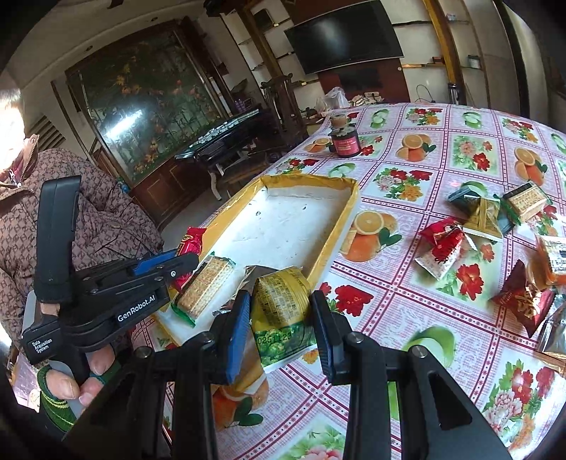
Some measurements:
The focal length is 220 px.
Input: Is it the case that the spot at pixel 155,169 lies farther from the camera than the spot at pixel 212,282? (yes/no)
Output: yes
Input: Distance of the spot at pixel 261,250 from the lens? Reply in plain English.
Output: The spot at pixel 261,250 appears at a camera distance of 30.4 cm.
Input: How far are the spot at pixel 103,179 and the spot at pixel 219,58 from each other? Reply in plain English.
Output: The actual distance between the spot at pixel 103,179 and the spot at pixel 219,58 is close to 350.5 cm.
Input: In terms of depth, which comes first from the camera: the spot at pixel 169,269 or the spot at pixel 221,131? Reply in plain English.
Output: Between the spot at pixel 169,269 and the spot at pixel 221,131, the lens is nearest to the spot at pixel 169,269.
